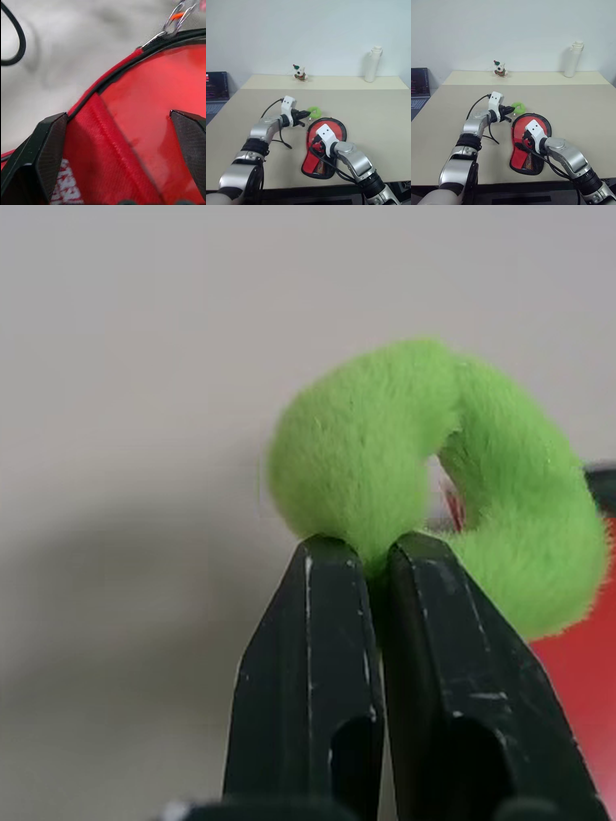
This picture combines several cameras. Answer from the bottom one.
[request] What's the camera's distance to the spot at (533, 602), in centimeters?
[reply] 10.7 centimeters
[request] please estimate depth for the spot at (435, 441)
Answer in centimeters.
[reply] 10.9 centimeters
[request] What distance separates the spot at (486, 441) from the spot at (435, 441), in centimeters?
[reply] 0.9 centimeters
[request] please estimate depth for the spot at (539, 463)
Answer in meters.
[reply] 0.109 meters
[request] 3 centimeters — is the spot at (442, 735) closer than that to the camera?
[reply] No
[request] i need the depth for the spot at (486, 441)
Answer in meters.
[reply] 0.111 meters
